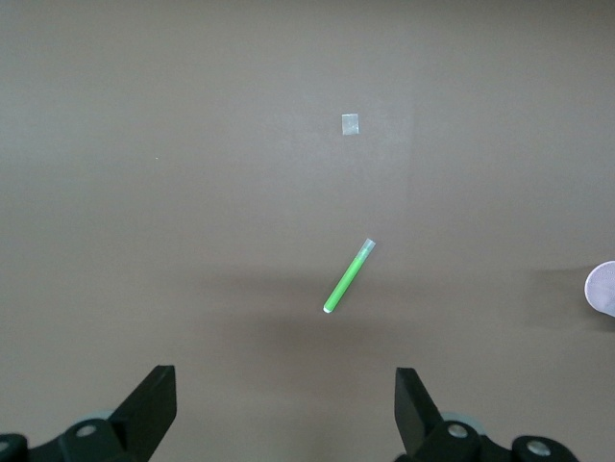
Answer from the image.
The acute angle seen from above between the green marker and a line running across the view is 58°.
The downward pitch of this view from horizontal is 83°.
